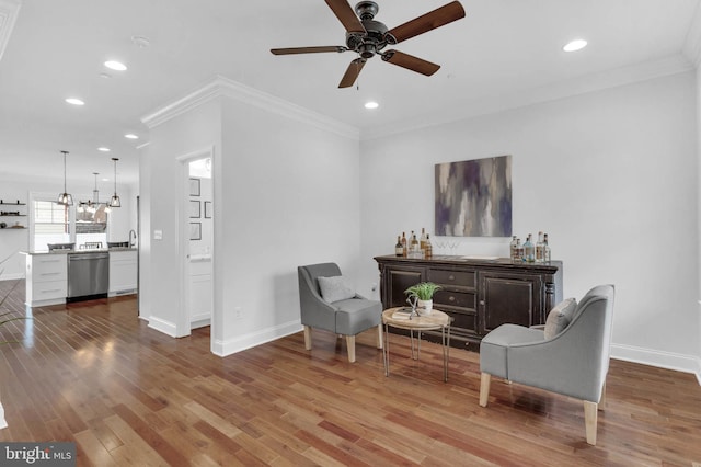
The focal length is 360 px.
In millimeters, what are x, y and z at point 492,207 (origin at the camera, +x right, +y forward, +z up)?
(1701, 4273, 309)

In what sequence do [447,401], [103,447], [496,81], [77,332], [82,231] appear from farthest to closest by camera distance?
[82,231], [77,332], [496,81], [447,401], [103,447]

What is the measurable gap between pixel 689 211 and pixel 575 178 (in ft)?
3.12

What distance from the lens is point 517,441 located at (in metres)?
2.22

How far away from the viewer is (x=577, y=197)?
374cm

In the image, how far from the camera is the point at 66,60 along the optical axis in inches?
125

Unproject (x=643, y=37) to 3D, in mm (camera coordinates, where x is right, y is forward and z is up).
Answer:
(2381, 2896, 1589)

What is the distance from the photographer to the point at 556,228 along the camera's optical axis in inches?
152

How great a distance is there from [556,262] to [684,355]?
1.30 metres

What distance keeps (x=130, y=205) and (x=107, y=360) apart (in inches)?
365

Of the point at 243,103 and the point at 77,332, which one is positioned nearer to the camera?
the point at 243,103

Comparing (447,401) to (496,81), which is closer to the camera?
(447,401)

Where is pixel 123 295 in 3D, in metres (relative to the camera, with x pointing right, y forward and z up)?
(-4.64, 7.27, -1.26)

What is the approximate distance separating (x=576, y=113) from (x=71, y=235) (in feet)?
41.1

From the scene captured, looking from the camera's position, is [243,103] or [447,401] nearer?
[447,401]

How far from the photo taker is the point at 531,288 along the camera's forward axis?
3475 millimetres

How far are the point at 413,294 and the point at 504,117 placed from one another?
93.5 inches

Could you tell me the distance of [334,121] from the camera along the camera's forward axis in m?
5.03

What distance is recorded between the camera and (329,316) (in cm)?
372

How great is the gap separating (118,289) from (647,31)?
8.68 metres

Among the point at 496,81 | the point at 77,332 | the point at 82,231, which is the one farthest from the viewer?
the point at 82,231

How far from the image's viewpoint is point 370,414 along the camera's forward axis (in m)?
2.55

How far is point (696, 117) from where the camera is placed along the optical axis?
3.19 metres
